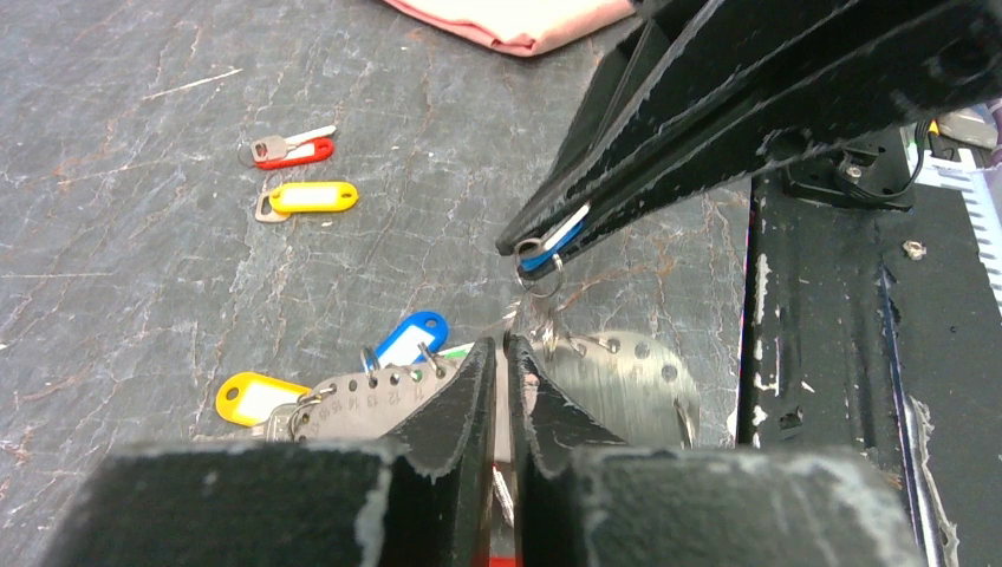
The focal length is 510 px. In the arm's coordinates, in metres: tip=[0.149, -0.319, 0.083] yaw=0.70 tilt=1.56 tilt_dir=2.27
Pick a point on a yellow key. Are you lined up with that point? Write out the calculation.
Yellow key: pixel (321, 195)
Going straight down, the gripper lands at: (507, 447)
Offset right in the picture ≈ -0.104 m
Offset up in the picture ≈ 0.142 m
Picture right, in the arm's axes = (cos(yaw), sin(yaw)) = (cos(0.70), sin(0.70)) = (0.765, 0.644)
Picture up, in the arm's axes = (-sin(yaw), cos(yaw)) = (-0.644, 0.765)
Move = offset right × picture right + offset up × picture up = -0.104 × (0.765, 0.644) + 0.142 × (-0.644, 0.765) = (-0.171, 0.042) m
Goal = tip + move = (0.149, -0.319) + (-0.171, 0.042) = (-0.022, -0.277) m
Distance to move = √((-0.171)² + 0.042²) = 0.176 m
Lined up (within 0.02 m)? 0.176 ≥ 0.02, so no
